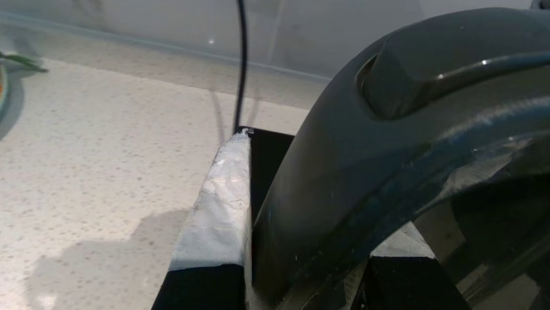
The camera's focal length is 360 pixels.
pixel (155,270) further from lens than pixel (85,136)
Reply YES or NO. NO
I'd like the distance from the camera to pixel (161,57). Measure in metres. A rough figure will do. 0.43 meters
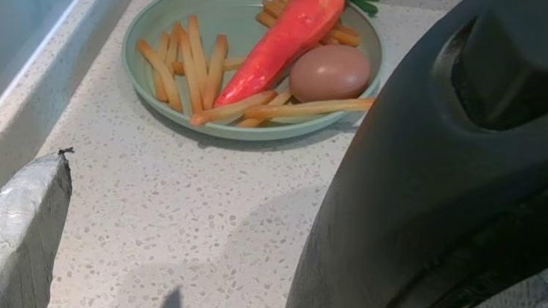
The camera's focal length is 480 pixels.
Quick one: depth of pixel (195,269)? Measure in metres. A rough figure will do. 0.27 meters
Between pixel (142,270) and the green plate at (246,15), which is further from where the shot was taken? The green plate at (246,15)
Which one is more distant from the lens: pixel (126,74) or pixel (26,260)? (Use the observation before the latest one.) Pixel (126,74)
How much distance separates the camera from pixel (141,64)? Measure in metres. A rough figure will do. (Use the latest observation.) 0.38 meters
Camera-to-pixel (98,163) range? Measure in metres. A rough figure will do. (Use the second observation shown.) 0.32 meters
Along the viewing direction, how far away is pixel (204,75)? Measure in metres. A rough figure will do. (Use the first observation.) 0.45 meters
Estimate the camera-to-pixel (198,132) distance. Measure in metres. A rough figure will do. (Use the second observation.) 0.35 meters
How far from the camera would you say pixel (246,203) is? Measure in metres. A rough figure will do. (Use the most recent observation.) 0.31 meters
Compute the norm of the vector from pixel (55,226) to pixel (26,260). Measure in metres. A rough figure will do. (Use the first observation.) 0.04 meters
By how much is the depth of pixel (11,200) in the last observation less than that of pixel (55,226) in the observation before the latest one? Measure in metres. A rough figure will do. 0.20 meters
